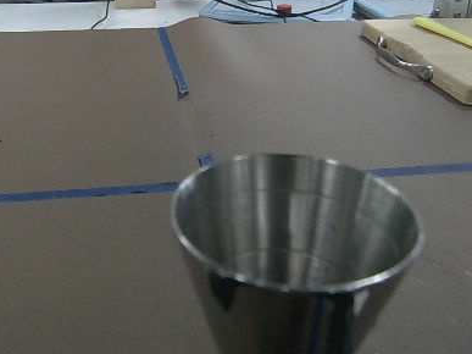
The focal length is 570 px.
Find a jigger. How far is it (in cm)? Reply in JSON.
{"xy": [299, 243], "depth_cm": 13.2}
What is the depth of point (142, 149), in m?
0.401
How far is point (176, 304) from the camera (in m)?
0.257
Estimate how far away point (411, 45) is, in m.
0.577
